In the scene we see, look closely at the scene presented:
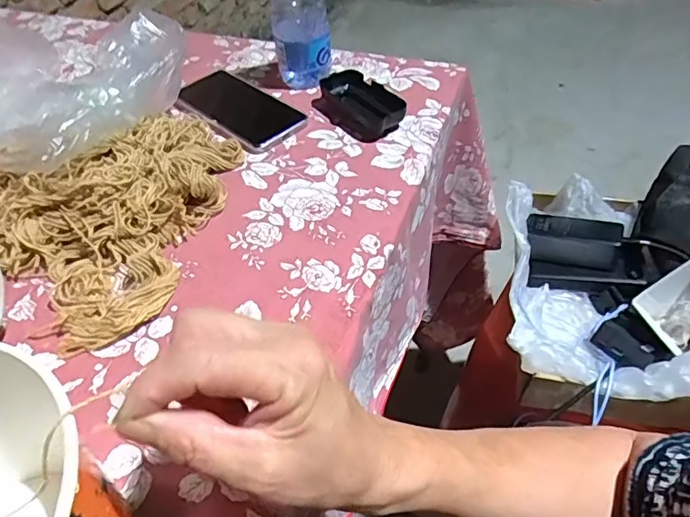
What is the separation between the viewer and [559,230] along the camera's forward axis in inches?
28.72

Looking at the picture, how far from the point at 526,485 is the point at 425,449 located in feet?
0.230

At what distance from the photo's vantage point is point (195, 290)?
0.430 meters

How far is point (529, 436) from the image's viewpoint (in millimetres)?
321

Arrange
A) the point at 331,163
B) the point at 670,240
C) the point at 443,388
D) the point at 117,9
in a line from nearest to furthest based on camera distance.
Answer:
1. the point at 331,163
2. the point at 670,240
3. the point at 443,388
4. the point at 117,9

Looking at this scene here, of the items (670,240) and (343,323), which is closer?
(343,323)

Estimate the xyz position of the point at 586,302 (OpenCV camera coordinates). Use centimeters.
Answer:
(34.2, 6.2, 73.0)

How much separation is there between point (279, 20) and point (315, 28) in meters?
0.043

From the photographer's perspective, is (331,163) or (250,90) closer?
(331,163)

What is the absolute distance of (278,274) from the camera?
0.435 metres

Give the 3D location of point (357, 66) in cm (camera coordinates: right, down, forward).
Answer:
(1.7, -24.9, 67.2)

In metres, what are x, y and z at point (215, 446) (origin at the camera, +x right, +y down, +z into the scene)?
(-0.051, 0.075, 0.205)

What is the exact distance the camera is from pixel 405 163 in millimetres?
525

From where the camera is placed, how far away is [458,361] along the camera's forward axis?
121.9cm

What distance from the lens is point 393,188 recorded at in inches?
19.67

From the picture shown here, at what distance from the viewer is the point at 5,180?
516 millimetres

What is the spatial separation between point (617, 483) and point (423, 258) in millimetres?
335

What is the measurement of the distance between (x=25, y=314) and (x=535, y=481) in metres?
0.401

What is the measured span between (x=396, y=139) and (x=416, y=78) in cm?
13.5

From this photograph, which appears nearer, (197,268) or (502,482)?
(502,482)

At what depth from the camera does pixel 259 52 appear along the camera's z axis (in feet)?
2.319

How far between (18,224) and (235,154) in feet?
0.673

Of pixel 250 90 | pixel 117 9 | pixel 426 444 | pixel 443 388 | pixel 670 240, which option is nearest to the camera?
pixel 426 444
